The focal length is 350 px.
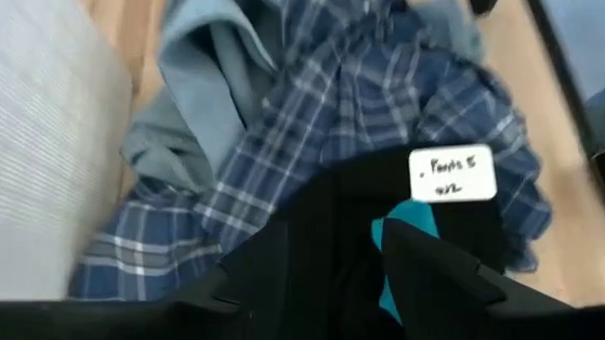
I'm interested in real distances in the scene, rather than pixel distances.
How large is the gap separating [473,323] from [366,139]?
0.21 m

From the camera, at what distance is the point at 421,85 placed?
29.5 cm

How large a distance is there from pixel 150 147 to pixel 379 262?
0.648ft

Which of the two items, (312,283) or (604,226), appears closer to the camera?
(312,283)

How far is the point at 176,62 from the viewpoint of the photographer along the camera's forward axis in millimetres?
232

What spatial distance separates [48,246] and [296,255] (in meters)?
0.19

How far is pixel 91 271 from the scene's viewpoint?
0.805 feet

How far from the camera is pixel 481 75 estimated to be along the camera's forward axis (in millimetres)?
292

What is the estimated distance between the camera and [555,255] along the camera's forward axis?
1.026 ft

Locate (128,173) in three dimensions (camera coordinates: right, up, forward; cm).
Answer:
(-18.4, -0.4, 36.4)

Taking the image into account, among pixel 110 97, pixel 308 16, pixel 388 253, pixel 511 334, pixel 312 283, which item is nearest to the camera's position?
pixel 511 334

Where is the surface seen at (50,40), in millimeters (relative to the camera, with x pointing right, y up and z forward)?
(-199, 102, 272)

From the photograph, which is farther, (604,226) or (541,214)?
(604,226)

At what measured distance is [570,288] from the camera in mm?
300

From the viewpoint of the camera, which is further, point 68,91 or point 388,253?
point 68,91

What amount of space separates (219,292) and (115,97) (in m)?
0.37

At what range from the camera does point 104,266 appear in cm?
24.6

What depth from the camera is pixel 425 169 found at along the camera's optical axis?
9.88 inches

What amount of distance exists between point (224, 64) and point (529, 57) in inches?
12.75

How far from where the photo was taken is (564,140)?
34.0 cm

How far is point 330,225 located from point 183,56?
150 mm

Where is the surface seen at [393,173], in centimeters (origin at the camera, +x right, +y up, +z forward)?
(6.5, -0.3, 25.1)

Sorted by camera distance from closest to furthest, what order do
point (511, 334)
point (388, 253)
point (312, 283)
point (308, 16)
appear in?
point (511, 334), point (388, 253), point (312, 283), point (308, 16)
